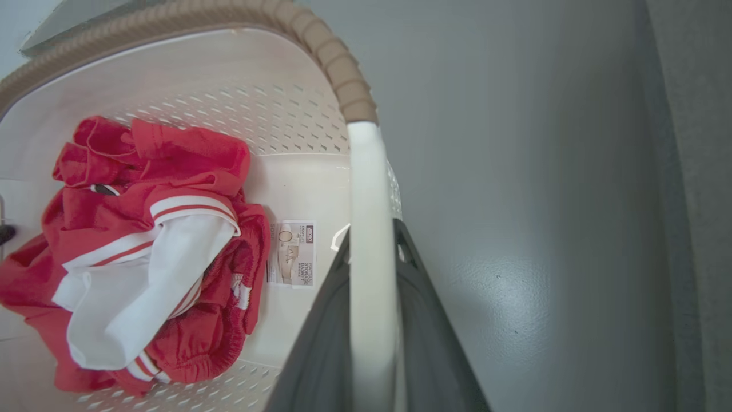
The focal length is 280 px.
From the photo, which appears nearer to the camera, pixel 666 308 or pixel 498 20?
pixel 666 308

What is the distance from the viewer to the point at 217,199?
20.3 cm

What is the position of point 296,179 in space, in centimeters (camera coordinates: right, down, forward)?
(-6.2, -2.1, 25.2)

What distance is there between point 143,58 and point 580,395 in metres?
0.334

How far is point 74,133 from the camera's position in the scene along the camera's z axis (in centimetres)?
19.1

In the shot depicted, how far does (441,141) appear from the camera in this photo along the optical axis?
0.755 ft

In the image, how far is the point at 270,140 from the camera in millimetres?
222

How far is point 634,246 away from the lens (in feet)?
0.588

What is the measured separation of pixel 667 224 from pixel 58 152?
0.432 meters

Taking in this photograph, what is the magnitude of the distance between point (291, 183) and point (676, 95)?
29.1cm

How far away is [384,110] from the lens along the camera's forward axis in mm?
248

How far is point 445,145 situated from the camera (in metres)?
0.229

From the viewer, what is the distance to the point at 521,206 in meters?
0.206

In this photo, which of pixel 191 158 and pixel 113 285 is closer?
pixel 113 285

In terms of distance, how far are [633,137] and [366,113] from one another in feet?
0.694

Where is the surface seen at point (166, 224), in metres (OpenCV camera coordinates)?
(-0.135, 0.014, 0.186)

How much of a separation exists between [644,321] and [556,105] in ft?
0.519

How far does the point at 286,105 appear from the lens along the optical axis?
0.567 feet

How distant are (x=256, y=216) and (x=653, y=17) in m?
0.334

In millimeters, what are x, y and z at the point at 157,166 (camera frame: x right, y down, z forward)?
(-153, -27, 202)
